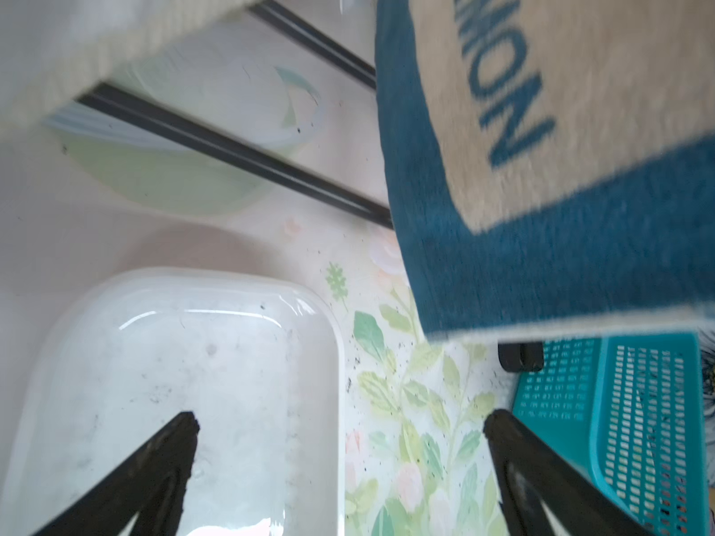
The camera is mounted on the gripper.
Measured from the camera, the farther of point (355, 510) and point (342, 63) is point (342, 63).
Seen from the camera, point (111, 337) lies at a depth of 198 millimetres.
Point (123, 266) has a depth from the camera of 209 millimetres.
The camera is separated from point (126, 240) by 213 millimetres.
Point (360, 404) has a depth from the camera of 289 millimetres.
The camera is separated from point (124, 181) by 219 millimetres.
